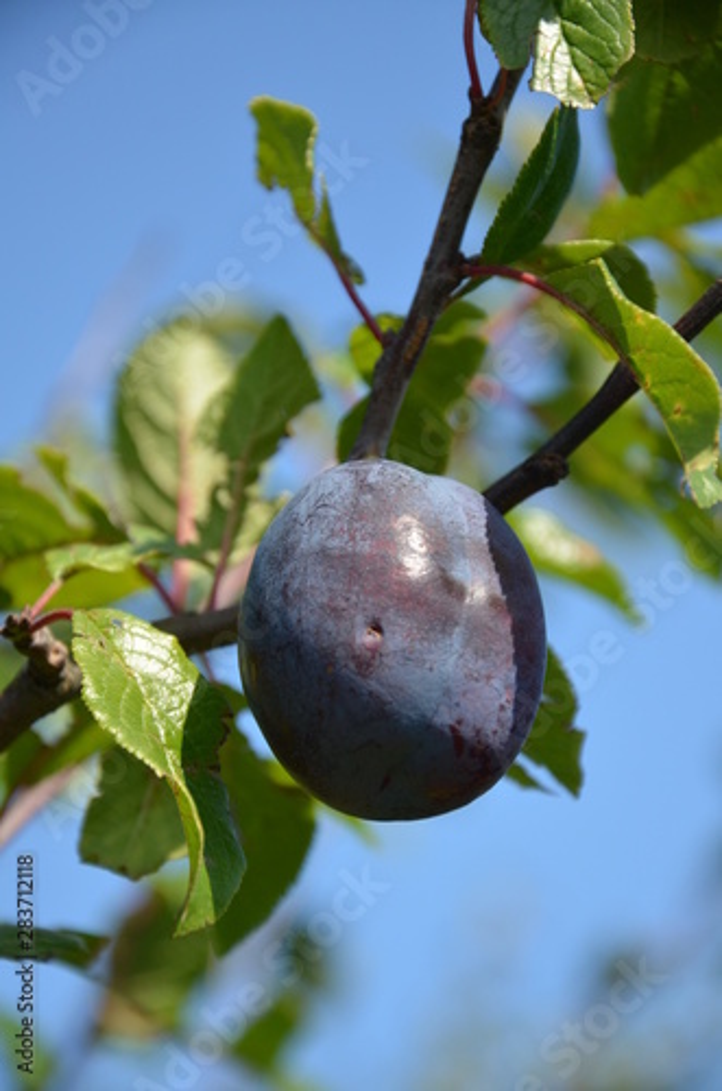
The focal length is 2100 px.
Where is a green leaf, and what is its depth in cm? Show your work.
Location: (166, 740)
Opposite edges: (112, 612), (232, 897)
Apparent size = √((232 − 112)² + (897 − 612)²) = 309 px
Physical size ≈ 4.1 cm
Distance from the camera = focal length × physical size ÷ apparent size = 2100 × 4.1 ÷ 309 = 27.9 cm
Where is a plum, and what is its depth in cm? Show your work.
Location: (393, 642)
Opposite edges: (371, 463), (415, 817)
Apparent size = √((415 − 371)² + (817 − 463)²) = 357 px
Physical size ≈ 4.6 cm
Distance from the camera = focal length × physical size ÷ apparent size = 2100 × 4.6 ÷ 357 = 27.1 cm
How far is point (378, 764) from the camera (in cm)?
26.8
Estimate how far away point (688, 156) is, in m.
0.358
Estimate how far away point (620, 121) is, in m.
0.350
